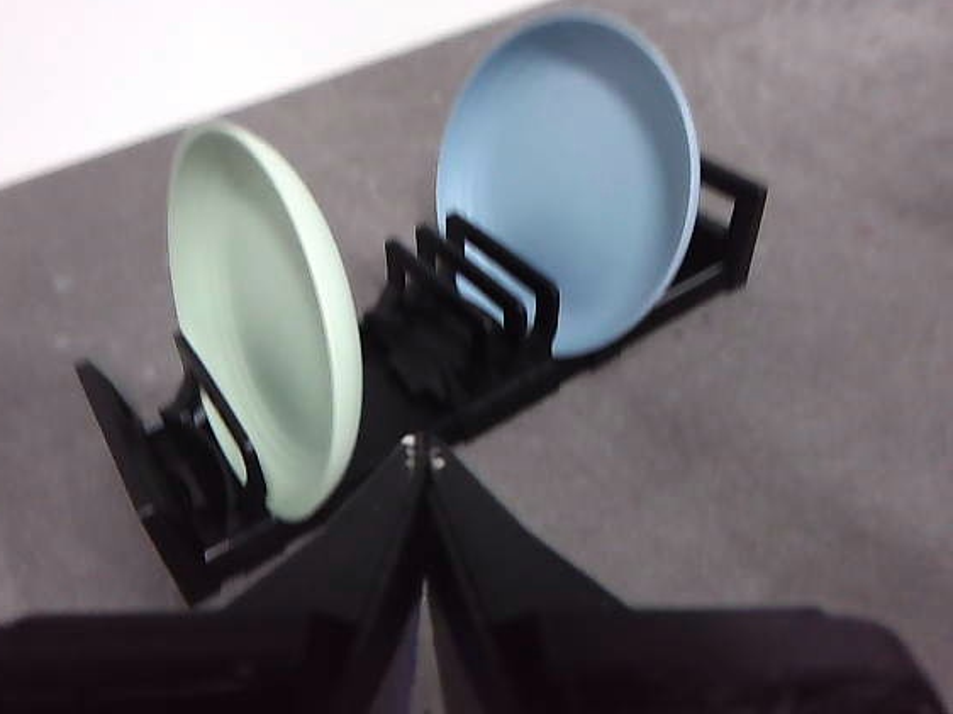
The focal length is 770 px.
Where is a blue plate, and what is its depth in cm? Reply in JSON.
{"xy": [570, 153], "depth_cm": 47.9}
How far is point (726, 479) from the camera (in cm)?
40.6
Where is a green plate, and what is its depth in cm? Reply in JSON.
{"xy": [261, 289], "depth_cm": 42.1}
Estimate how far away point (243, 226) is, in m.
0.422
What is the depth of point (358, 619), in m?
0.077
